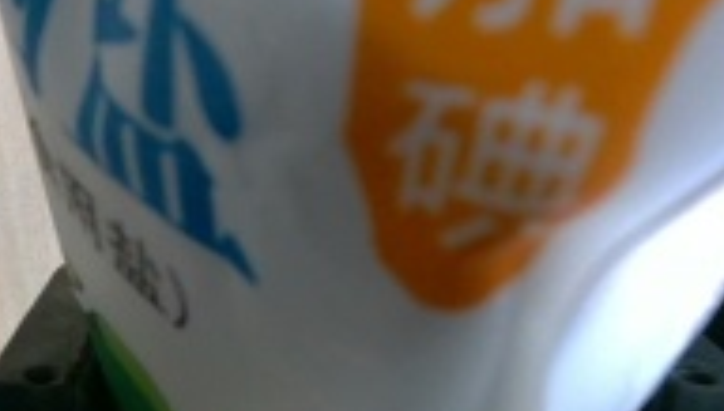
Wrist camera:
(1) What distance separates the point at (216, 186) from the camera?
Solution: ~1.9 inches
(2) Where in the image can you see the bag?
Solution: (443, 182)
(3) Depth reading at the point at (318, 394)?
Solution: ~2.3 inches
